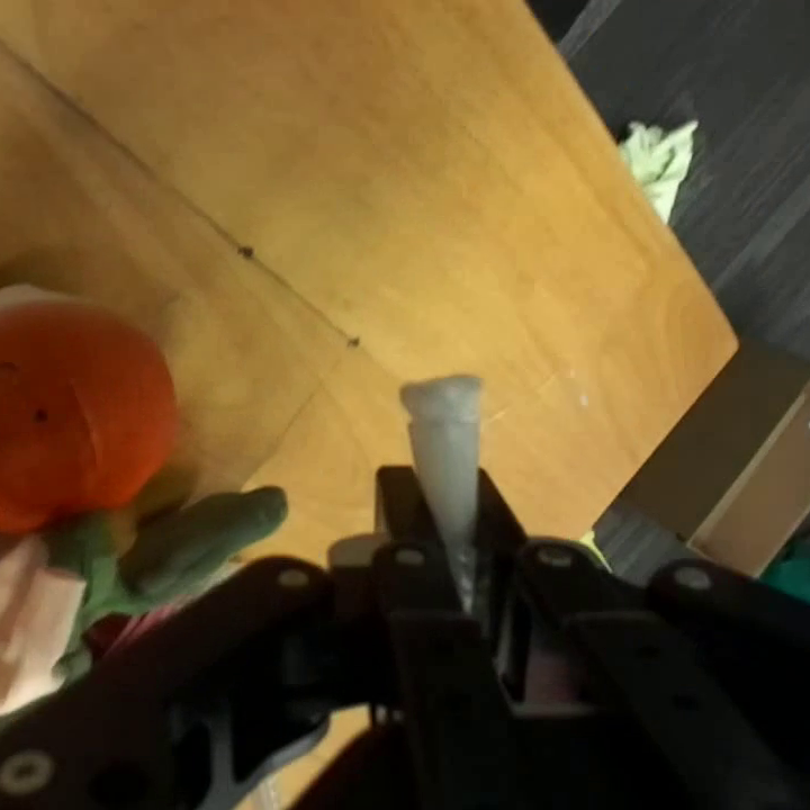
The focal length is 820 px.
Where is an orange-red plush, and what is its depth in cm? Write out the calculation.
Position in the image: (44, 431)
Edge pixels: (13, 301), (67, 515)
Size in pixels = sqrt((67 - 13)^2 + (515 - 301)^2) = 221 px
Physical size ≈ 6.6 cm
Depth = focal length * physical size / size in pixels = 820 * 6.6 / 221 = 24.5 cm
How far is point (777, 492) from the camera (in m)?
1.659
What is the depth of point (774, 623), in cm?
10.9
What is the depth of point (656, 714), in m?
0.086
